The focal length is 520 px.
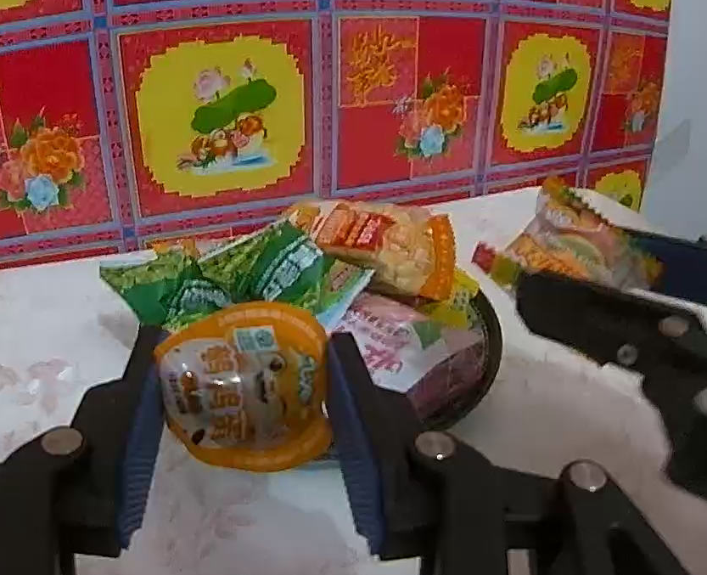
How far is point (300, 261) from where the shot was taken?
0.690ft

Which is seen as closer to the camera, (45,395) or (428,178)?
(45,395)

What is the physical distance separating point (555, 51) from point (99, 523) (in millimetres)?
474

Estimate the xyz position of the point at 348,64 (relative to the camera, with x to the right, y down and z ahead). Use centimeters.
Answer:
(0.0, -15.5, 34.0)

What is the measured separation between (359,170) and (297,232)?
184 mm

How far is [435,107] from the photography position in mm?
389

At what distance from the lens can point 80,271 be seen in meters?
0.302

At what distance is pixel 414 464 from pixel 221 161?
0.301 metres

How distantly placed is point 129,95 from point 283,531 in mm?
268

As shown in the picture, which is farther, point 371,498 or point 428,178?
point 428,178

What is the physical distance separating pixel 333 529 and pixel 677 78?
24.57 inches

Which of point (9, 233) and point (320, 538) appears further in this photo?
point (9, 233)

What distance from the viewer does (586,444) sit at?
0.213 metres

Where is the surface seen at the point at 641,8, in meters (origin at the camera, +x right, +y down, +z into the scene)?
(0.318, -0.265, 0.424)

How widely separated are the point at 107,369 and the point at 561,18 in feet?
1.460

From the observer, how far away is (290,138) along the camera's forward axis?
0.353 m

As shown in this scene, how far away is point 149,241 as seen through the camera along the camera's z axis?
0.350 m

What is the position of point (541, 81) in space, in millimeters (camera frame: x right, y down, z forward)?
(177, -174, 420)

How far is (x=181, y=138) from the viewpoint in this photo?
1.048 feet

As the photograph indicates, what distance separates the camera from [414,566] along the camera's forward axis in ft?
0.547

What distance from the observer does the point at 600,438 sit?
21.6cm

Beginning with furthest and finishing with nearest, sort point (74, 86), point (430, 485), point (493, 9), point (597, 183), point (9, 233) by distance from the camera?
1. point (597, 183)
2. point (493, 9)
3. point (9, 233)
4. point (74, 86)
5. point (430, 485)

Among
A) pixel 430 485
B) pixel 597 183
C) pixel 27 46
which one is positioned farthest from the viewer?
pixel 597 183
